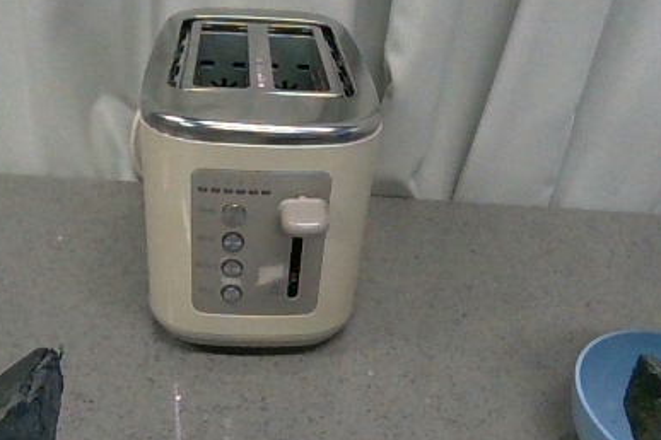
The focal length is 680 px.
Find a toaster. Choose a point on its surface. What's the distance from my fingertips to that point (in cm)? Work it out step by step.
Where the fingertips would meet: pixel (343, 372), depth ≈ 10.2 cm
Toaster: pixel (258, 123), depth ≈ 39.3 cm
Ahead = object depth − fingertip depth = 39.3 − 10.2 = 29.1 cm
Right of the fingertips ≈ -1.9 cm
Down from the fingertips ≈ -9.0 cm
Total distance = √(ahead² + right² + down²) = √(29.1² + (-1.9)² + (-9.0)²) = 30.5 cm
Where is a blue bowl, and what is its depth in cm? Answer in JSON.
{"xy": [607, 362], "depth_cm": 44.9}
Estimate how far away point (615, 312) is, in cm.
57.2
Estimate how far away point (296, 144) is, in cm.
39.6
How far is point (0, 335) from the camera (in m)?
0.500
